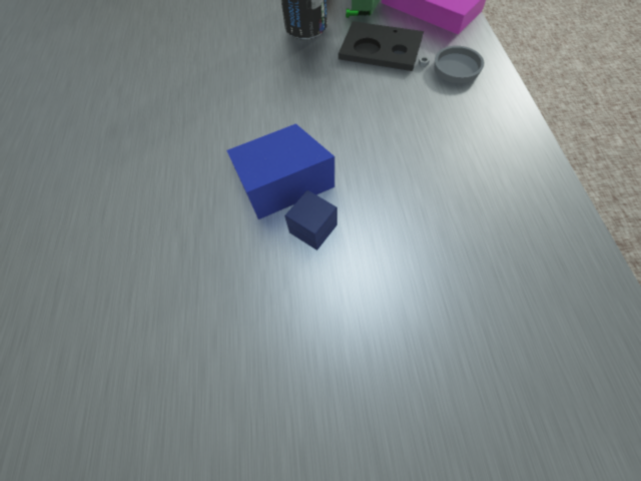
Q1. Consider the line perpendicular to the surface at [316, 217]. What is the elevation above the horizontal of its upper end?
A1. roughly 90 deg

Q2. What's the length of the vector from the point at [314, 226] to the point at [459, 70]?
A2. roughly 327 millimetres

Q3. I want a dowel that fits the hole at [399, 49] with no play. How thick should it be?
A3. roughly 22 millimetres

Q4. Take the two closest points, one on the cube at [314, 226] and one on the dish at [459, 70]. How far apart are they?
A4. roughly 267 millimetres

